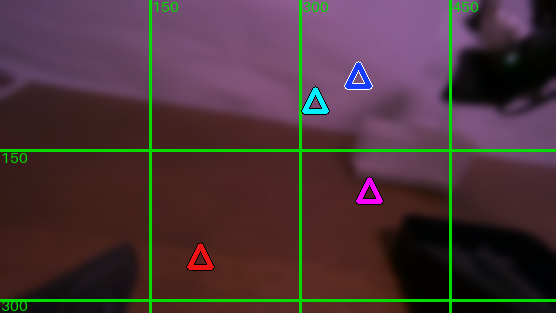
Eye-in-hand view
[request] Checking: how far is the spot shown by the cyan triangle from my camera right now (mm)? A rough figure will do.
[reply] 613 millimeters
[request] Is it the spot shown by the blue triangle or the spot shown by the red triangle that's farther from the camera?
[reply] The spot shown by the blue triangle
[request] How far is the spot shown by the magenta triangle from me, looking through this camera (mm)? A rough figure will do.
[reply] 461 millimeters
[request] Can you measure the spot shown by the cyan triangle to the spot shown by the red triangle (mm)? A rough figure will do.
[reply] 424 millimeters
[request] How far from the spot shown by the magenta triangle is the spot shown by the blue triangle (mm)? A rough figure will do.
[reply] 257 millimeters
